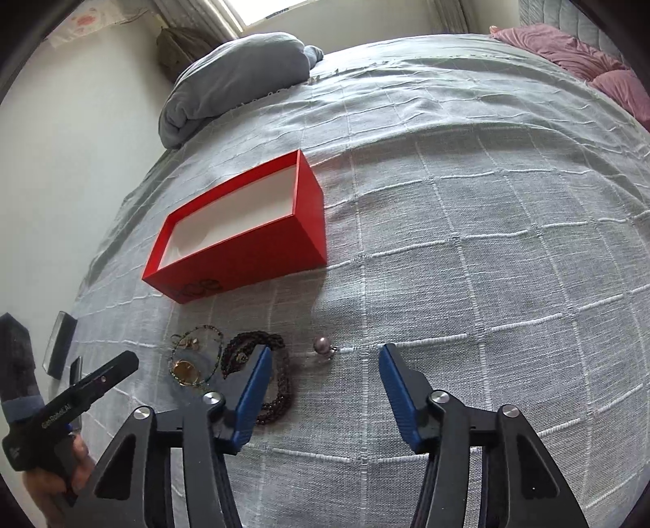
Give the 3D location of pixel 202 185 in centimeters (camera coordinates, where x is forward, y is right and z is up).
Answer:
(38.9, -22.6, 18.3)

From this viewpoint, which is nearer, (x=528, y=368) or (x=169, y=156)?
(x=528, y=368)

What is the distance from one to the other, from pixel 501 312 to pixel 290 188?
0.18m

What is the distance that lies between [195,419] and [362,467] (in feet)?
0.33

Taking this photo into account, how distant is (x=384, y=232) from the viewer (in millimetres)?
191

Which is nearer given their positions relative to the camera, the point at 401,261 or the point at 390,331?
the point at 390,331

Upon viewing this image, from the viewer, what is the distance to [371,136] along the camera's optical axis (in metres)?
0.26

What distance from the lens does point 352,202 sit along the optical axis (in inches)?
8.66

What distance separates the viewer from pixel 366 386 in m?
0.14

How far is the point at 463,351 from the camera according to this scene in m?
0.13

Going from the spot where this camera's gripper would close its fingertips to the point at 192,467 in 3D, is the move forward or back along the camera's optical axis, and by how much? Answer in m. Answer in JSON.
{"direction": "back", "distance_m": 0.085}

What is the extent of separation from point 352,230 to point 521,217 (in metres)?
0.14

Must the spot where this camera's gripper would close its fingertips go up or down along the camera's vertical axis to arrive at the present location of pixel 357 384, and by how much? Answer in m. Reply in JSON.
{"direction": "down", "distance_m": 0.023}

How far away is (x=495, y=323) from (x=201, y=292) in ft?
0.81

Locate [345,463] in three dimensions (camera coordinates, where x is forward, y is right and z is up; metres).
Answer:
(0.119, 0.011, -0.103)

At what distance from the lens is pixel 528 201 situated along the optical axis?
0.15m

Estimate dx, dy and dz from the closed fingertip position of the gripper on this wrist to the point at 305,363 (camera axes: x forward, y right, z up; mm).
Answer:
(34, -15, -16)

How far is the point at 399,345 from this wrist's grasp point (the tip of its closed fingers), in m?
0.05

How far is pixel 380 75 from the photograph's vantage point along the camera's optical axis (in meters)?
0.41

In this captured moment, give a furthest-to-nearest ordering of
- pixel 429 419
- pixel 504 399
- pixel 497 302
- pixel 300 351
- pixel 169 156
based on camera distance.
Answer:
1. pixel 169 156
2. pixel 300 351
3. pixel 497 302
4. pixel 504 399
5. pixel 429 419

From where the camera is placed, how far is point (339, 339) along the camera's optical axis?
0.16 metres

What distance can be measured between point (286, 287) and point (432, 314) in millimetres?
113

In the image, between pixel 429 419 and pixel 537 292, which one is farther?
pixel 537 292

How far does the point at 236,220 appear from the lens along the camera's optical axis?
0.21 metres

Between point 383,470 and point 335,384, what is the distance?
0.06 m

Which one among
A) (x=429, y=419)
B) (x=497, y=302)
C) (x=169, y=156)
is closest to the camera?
(x=429, y=419)

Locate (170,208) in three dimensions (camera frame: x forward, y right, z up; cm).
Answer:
(40.2, -30.2, 14.9)
